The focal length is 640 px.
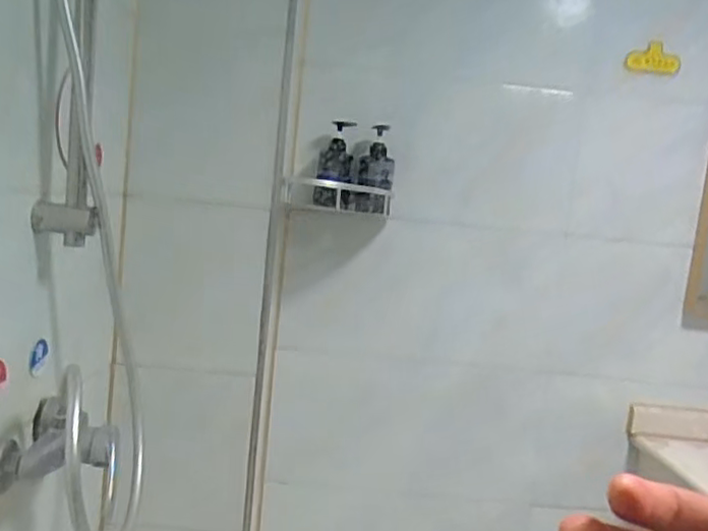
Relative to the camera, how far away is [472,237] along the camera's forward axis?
1.398m

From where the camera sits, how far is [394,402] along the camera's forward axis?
1448 mm

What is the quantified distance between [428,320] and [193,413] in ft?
1.756

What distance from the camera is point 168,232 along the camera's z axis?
4.451 ft

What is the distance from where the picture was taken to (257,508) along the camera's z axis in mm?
1336

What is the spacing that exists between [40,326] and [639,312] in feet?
3.946

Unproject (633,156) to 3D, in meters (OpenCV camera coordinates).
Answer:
(0.605, -0.237, 1.395)

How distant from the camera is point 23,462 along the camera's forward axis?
2.410ft

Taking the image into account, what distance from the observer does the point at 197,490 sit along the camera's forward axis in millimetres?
1230

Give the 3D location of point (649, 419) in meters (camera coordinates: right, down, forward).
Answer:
(0.664, 0.346, 1.448)

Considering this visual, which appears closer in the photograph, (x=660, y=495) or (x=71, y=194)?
(x=660, y=495)

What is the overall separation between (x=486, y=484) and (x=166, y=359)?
0.785 m

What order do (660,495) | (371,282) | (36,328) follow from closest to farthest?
(660,495) → (36,328) → (371,282)

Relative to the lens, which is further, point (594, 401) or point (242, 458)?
point (594, 401)

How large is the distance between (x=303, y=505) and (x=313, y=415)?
0.678 feet

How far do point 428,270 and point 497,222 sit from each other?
0.590 feet

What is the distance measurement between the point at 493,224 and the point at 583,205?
0.198 m

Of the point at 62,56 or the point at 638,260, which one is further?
the point at 638,260

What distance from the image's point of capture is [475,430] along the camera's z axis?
146.4 cm

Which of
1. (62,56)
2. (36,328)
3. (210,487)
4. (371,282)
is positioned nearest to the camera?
(62,56)

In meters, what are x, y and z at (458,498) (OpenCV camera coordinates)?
(0.238, 0.533, 1.472)

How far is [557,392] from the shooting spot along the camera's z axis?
1.460 m

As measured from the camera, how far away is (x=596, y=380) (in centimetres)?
145.9
